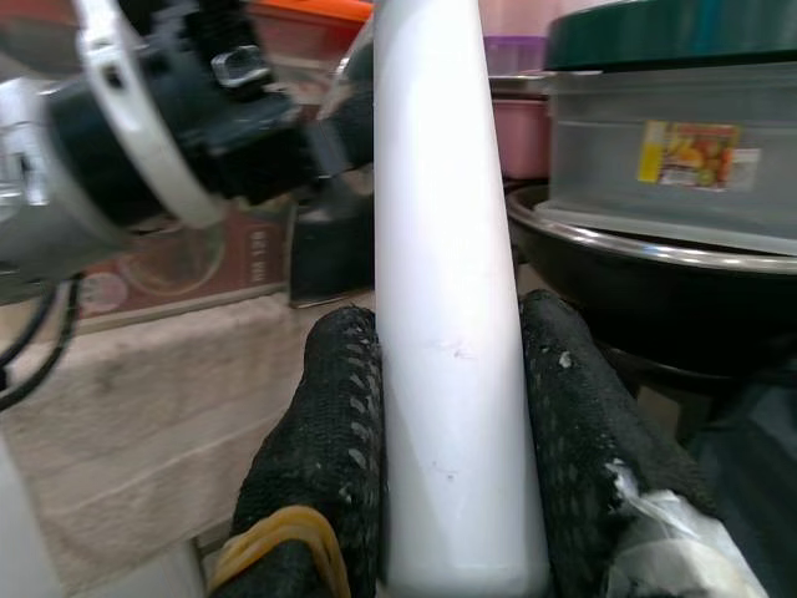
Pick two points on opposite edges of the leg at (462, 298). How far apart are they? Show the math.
Physical size ≈ 2.4 cm
Edge pixels: (377, 301), (516, 297)
Size in the image = sqrt((516 - 377)^2 + (301 - 297)^2) = 139 px
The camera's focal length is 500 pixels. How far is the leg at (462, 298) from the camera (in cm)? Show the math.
Depth = focal length * physical size / size in the image = 500 * 2.4 / 139 = 8.6 cm
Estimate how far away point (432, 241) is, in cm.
8.7
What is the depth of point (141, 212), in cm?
14.1
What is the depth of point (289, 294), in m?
0.49
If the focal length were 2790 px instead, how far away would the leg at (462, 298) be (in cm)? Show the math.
Depth = focal length * physical size / size in the image = 2790 * 2.4 / 139 = 48.2 cm
